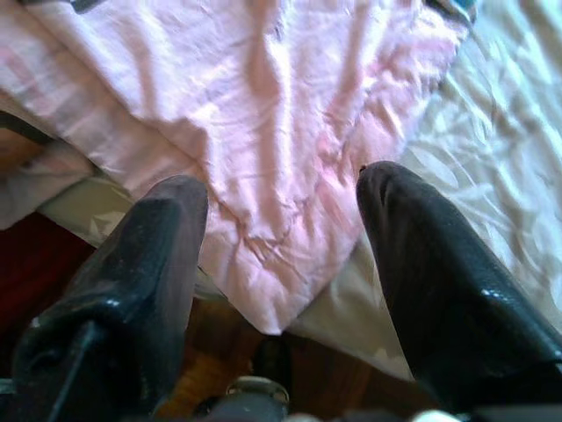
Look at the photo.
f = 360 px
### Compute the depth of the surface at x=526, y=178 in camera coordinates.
It's roughly 10.5 in from the lens.

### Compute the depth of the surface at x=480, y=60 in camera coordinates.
It's roughly 11.4 in from the lens.

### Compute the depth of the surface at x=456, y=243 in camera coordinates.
It's roughly 2.4 in from the lens.

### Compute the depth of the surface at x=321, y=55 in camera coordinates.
It's roughly 10.9 in from the lens.

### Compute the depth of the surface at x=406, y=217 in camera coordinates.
It's roughly 2.9 in from the lens.

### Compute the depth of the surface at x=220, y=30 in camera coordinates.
It's roughly 10.8 in from the lens.

